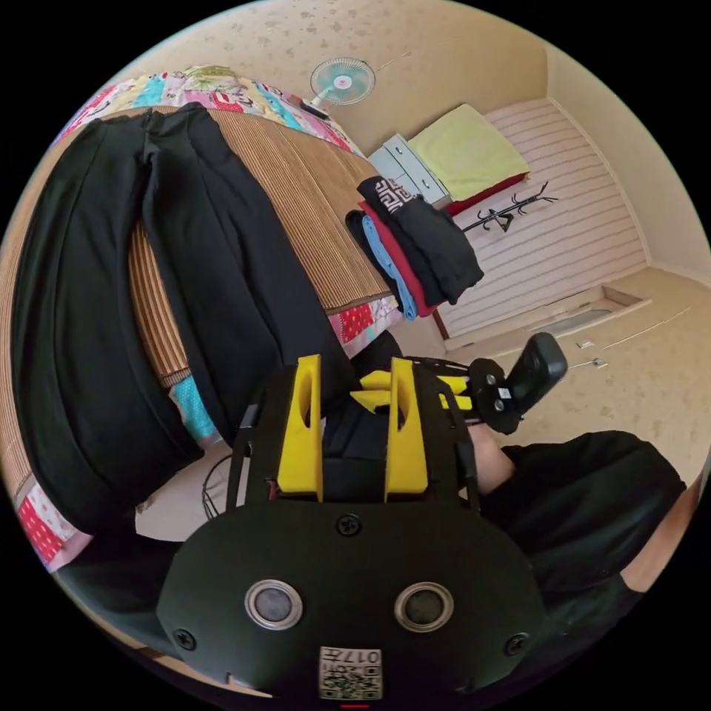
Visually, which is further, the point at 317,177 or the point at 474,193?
the point at 474,193

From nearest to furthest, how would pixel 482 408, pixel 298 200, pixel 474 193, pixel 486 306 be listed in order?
pixel 482 408 < pixel 298 200 < pixel 474 193 < pixel 486 306

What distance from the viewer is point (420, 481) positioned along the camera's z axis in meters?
0.062

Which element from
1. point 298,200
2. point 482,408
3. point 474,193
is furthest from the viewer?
point 474,193

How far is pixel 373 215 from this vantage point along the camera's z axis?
0.472m

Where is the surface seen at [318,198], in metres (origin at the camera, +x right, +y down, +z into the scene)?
(-0.111, -0.451, 0.463)

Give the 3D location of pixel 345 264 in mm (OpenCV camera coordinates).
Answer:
(-30, -230, 457)

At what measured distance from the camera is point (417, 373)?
107mm

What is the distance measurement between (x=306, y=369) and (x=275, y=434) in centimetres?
4.0

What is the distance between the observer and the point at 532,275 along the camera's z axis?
1.781 metres

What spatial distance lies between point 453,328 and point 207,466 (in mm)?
2974

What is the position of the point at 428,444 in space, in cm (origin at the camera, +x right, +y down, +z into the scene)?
(2.7, 3.1, 7.3)

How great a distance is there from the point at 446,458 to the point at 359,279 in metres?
0.473

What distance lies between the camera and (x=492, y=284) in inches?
83.33

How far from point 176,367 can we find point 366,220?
1.797ft

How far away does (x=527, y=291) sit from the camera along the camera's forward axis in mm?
1903

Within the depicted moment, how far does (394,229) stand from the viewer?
448 millimetres

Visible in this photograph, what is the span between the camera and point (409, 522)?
0.149 ft

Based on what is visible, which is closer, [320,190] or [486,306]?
[320,190]

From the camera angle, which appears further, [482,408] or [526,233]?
[526,233]

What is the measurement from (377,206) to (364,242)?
11.5cm

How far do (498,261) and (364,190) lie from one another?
2.318 metres

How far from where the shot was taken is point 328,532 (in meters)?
0.043
